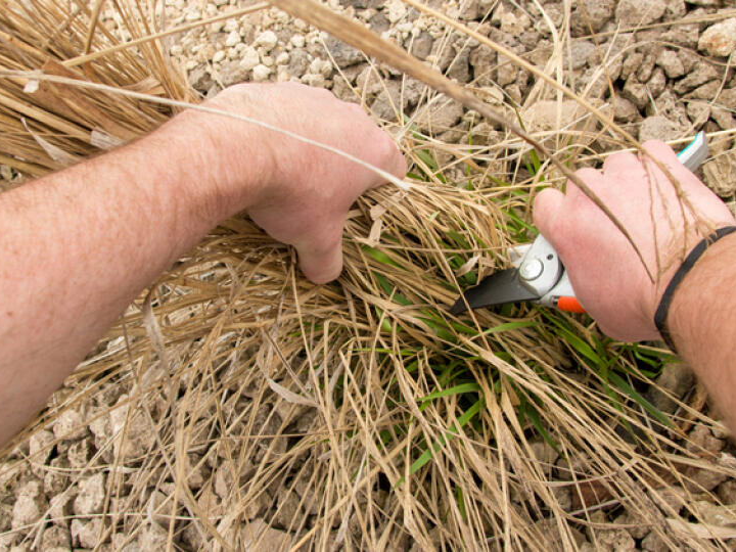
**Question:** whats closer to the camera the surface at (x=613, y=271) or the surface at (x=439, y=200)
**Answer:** The surface at (x=613, y=271)

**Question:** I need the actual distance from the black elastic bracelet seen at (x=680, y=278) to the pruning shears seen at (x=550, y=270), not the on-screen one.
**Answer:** 9.4 centimeters

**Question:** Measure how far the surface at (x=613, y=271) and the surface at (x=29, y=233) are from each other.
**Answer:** 29.4 centimeters

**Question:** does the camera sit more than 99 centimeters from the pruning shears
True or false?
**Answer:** False

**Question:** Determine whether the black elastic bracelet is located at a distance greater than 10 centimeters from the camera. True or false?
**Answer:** True

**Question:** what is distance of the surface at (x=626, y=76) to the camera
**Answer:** 58.4 centimeters

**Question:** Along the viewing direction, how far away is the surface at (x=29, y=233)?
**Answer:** 28.6 centimeters

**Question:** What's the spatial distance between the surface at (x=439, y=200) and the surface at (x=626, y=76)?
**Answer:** 22.8 centimeters

